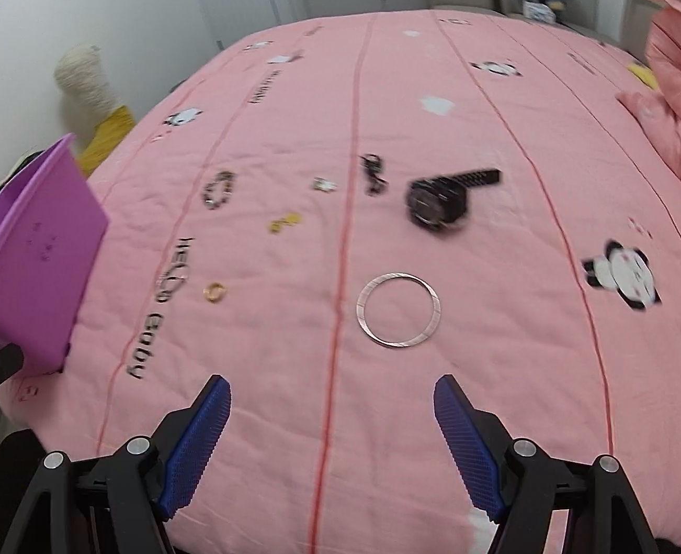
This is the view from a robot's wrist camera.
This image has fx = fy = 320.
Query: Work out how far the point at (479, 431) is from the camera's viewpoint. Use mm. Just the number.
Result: 77
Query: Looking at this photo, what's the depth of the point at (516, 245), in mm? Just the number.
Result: 300
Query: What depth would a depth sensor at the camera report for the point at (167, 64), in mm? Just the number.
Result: 1965
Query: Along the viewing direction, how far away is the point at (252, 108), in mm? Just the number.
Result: 594
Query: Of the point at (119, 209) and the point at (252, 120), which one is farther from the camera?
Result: point at (252, 120)
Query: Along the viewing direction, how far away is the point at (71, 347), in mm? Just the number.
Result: 317
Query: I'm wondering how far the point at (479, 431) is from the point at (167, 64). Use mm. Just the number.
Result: 3028
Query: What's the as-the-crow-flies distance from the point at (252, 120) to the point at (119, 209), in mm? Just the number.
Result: 301
